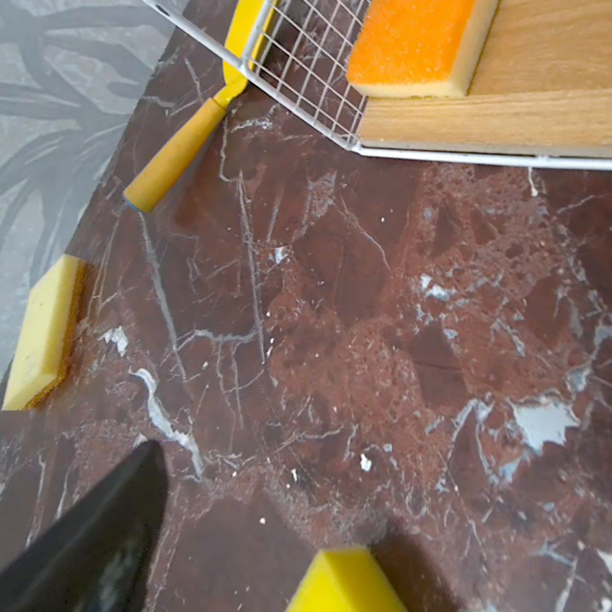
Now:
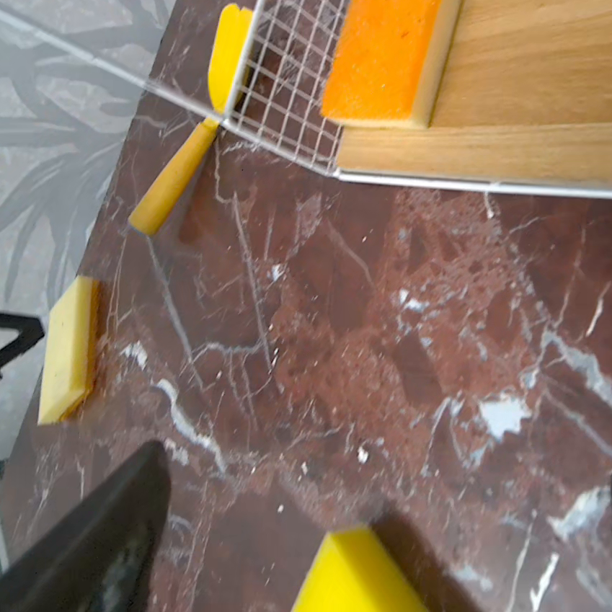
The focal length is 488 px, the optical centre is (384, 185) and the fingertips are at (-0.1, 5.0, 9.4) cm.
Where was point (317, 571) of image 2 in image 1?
[303, 599]
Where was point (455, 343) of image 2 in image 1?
[485, 336]
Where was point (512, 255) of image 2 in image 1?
[560, 237]
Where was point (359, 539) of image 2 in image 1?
[356, 563]
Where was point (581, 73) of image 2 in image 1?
out of view
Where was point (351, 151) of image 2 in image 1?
[375, 122]
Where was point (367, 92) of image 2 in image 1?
[401, 53]
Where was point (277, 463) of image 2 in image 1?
[262, 468]
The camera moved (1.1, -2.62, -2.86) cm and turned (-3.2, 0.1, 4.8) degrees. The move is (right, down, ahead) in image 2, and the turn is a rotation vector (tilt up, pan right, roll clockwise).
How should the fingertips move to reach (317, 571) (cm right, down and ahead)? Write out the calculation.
Match in image 1: (303, 599)
Lens distortion: small, but non-square pixels can throw off triangulation
Estimated depth: about 20.2 cm
Right of the camera: about -2.7 cm
Down from the camera: about 15.0 cm
From the fingertips = (right, down, depth) - fingertips = (-2.7, 15.0, 20.2) - (-0.1, 5.0, 9.4) = (-2.6, 10.0, 10.8) cm
Between the fingers? no
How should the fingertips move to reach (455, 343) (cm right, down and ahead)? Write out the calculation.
Match in image 1: (485, 336)
Lens distortion: small
Without the rotation = (485, 336) rotated by (3.2, -0.1, -4.8) degrees = (494, 298)
Disparity in y = 298 - 343 = -45 px
Pixels from centre = 298 - 185 = 113 px
Depth = (focal length * move down - pixels from centre * move ahead) / disparity = (488 * (-2.62) - 113 * (-2.86)) / (-45) = (-1278.56 - (-323.18)) / (-45) = -955.38 / (-45) = 21.2 cm
Right of the camera: about 3.1 cm
Down from the camera: about 6.5 cm
From the fingertips = (right, down, depth) - fingertips = (3.1, 6.5, 21.2) - (-0.1, 5.0, 9.4) = (3.2, 1.5, 11.8) cm
Between the fingers? no
